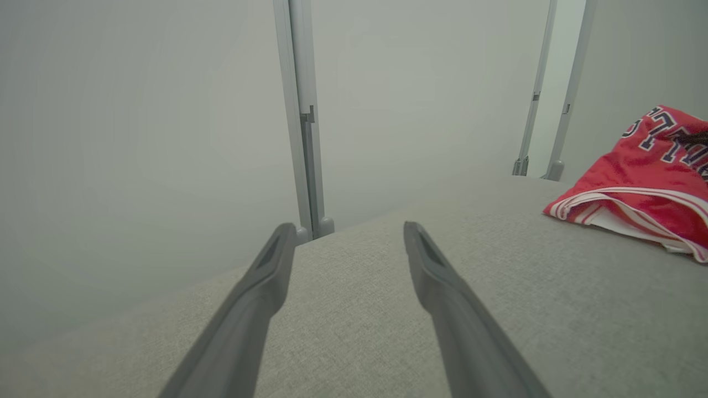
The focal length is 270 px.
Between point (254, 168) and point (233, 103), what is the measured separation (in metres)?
0.122

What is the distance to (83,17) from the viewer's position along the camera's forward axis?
0.321 meters

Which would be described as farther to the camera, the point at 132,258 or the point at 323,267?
the point at 132,258

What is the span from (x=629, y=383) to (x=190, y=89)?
1.915 feet

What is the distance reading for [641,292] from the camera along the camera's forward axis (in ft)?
0.726

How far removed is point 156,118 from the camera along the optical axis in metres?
0.405

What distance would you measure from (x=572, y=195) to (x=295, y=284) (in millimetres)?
353

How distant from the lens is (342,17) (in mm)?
535

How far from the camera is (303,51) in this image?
51.7cm

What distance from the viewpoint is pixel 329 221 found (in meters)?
0.684

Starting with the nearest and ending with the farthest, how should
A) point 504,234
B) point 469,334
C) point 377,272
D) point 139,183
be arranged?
point 469,334 < point 377,272 < point 504,234 < point 139,183

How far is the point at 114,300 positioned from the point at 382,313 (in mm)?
491

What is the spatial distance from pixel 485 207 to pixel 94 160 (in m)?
0.575

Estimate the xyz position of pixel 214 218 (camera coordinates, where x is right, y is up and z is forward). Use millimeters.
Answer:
(-262, -13, 505)

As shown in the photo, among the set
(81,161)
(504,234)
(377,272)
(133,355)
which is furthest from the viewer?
(81,161)

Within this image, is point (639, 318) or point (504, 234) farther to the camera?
point (504, 234)

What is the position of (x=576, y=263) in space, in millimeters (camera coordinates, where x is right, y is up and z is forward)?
(218, -51, 260)

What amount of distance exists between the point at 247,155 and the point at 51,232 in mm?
306

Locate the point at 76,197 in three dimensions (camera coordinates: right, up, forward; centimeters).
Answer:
(-40.2, 2.2, 37.4)

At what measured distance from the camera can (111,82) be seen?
360 millimetres

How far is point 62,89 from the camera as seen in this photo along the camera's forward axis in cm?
33.2

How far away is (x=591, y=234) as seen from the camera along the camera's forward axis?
0.316 metres

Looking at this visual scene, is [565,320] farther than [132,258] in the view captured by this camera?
No
